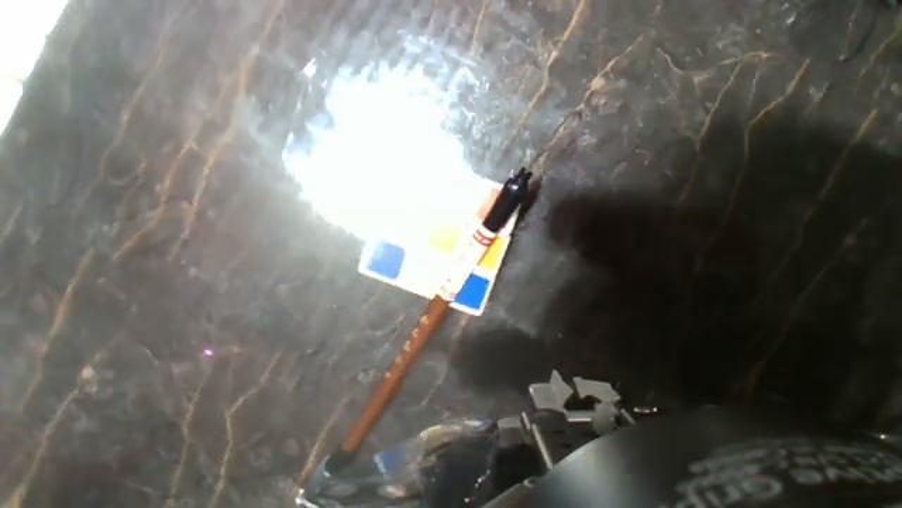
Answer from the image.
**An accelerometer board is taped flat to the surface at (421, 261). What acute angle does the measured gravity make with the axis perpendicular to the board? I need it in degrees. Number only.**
2

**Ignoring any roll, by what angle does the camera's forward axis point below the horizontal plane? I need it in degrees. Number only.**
85

